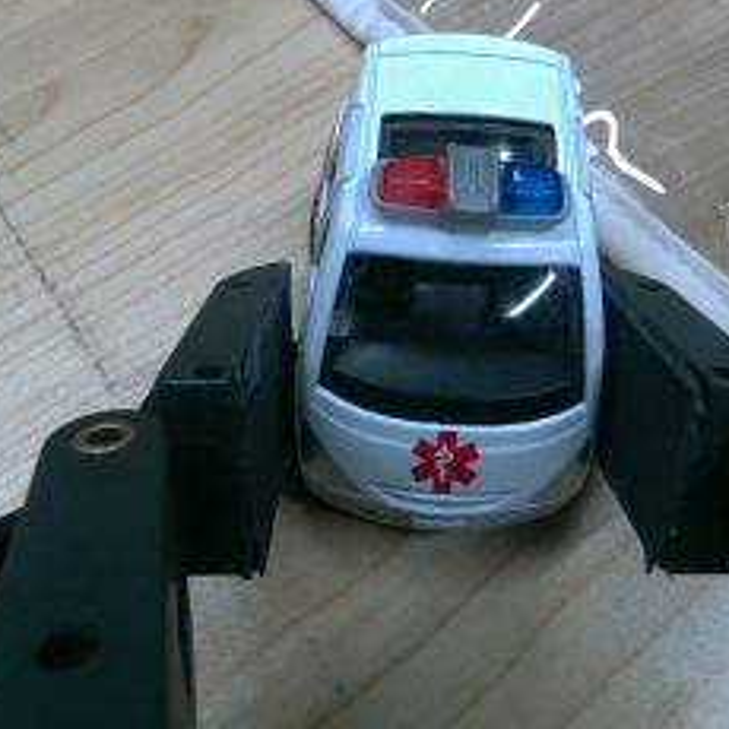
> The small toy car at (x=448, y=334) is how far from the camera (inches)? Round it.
The small toy car at (x=448, y=334) has a depth from the camera of 3in.
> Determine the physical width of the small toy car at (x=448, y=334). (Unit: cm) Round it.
The width of the small toy car at (x=448, y=334) is 4cm.
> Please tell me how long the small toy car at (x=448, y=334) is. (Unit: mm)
A ruler laid along the small toy car at (x=448, y=334) would read about 68mm.
